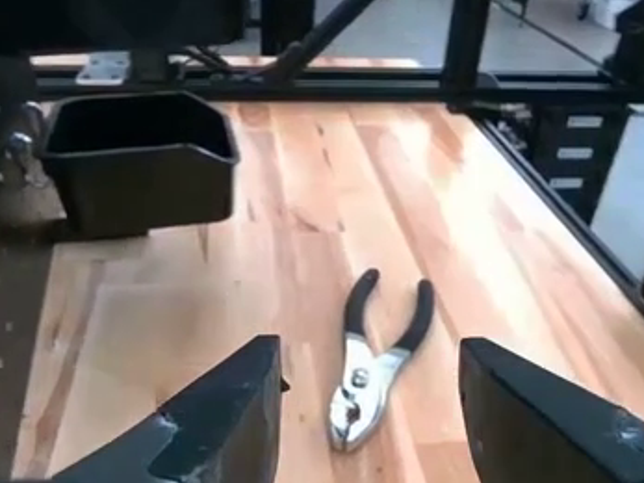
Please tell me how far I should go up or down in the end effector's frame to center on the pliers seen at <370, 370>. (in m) 0.113 m down
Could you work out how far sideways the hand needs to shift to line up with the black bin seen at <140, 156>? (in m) 0.111 m to the left
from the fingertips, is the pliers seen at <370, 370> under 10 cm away no
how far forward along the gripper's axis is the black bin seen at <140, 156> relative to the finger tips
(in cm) approximately 22.8 cm
